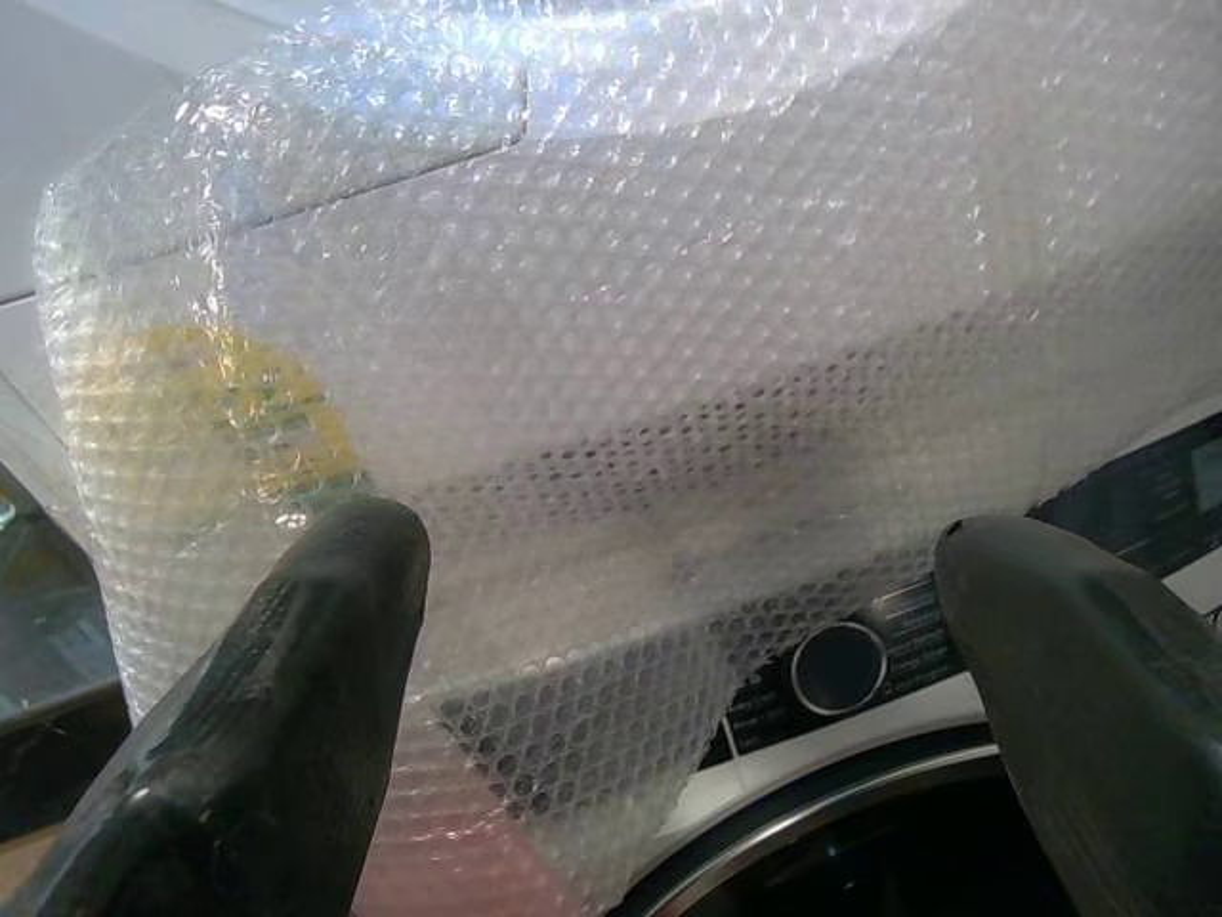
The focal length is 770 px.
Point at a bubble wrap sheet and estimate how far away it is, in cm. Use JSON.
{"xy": [694, 300], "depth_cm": 23.8}
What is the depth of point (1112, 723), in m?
0.066
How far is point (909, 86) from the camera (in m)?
0.221
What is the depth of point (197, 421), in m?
0.222
